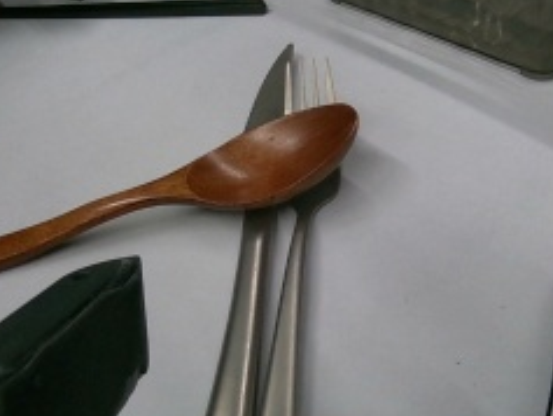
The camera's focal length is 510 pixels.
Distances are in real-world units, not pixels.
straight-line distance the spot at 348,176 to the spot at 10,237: 13.0 centimetres
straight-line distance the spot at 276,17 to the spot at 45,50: 14.8 centimetres
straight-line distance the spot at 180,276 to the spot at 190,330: 2.3 centimetres
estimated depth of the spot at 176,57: 29.1 centimetres
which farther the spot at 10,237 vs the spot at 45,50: The spot at 45,50
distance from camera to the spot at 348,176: 19.3 centimetres
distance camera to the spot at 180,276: 17.9 centimetres
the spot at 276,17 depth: 29.8 centimetres
